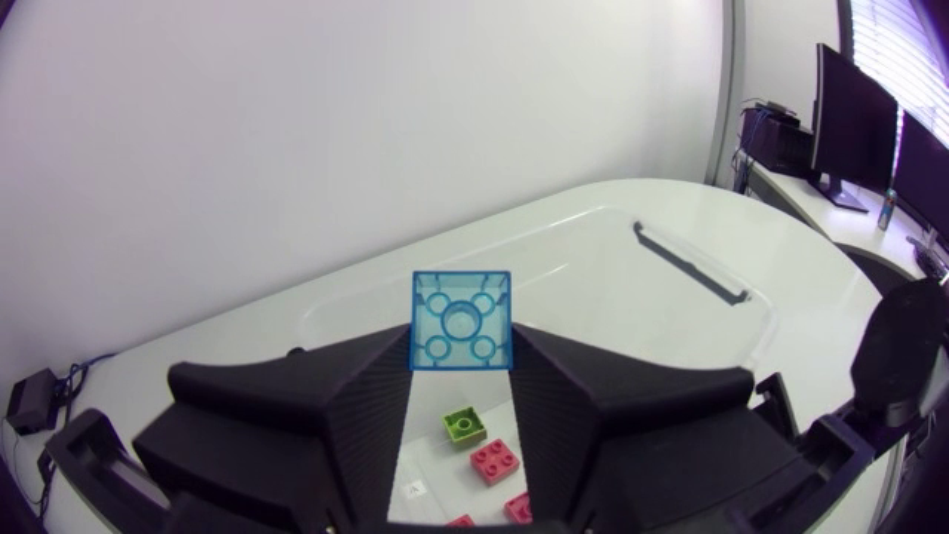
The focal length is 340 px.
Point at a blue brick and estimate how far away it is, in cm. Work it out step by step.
Pixel: (463, 321)
Opposite edges: (461, 270), (461, 370)
Apparent size = 370 − 270 = 100 px
True size ≈ 3.2 cm
Depth = focal length × true size ÷ apparent size = 340 × 3.2 ÷ 100 = 10.9 cm
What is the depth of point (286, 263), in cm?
49.0
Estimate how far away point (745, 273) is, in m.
0.43
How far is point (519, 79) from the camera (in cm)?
55.9
